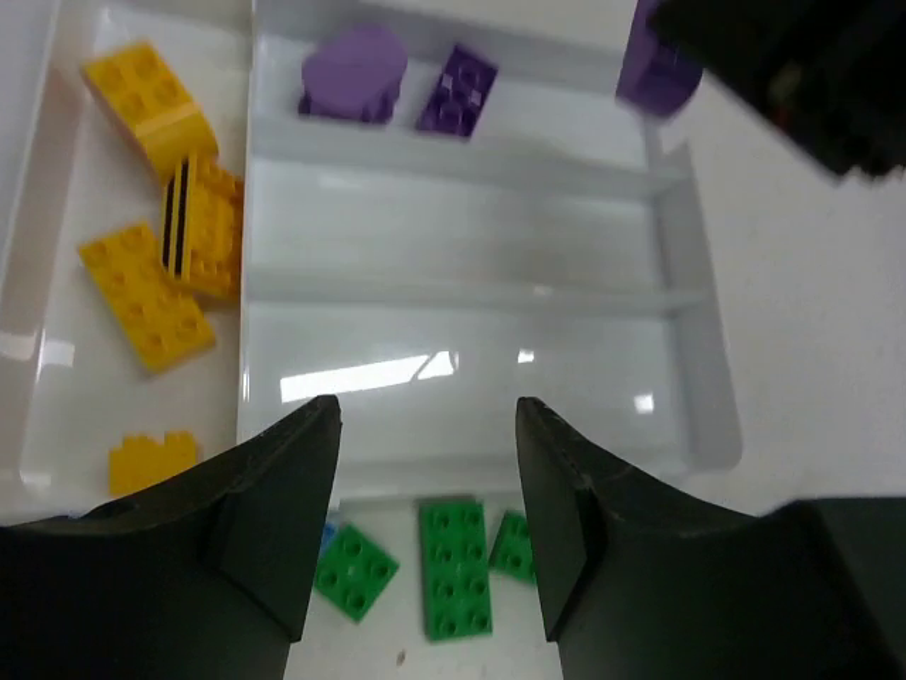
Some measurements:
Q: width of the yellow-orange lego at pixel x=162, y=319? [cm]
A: About 2.6 centimeters.
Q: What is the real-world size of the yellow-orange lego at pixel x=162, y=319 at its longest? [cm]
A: About 6.4 centimeters.
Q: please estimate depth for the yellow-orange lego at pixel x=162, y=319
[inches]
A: About 9.6 inches.
